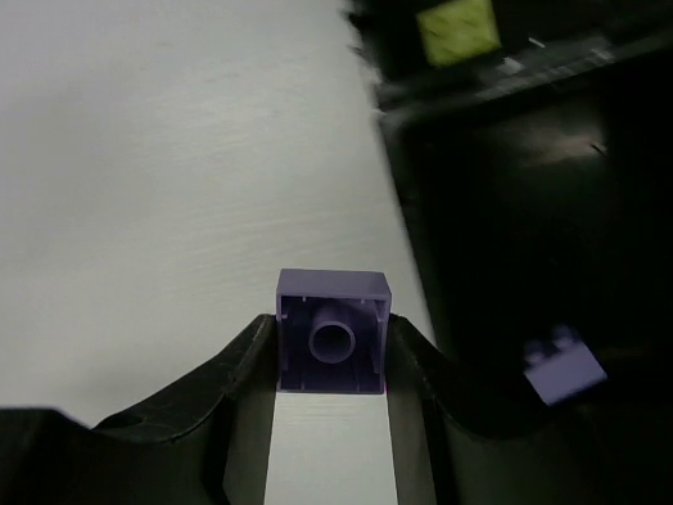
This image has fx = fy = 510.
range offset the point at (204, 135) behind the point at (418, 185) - 11.3 centimeters
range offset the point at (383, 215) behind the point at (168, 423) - 22.5 centimeters
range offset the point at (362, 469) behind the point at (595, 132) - 6.8 centimeters
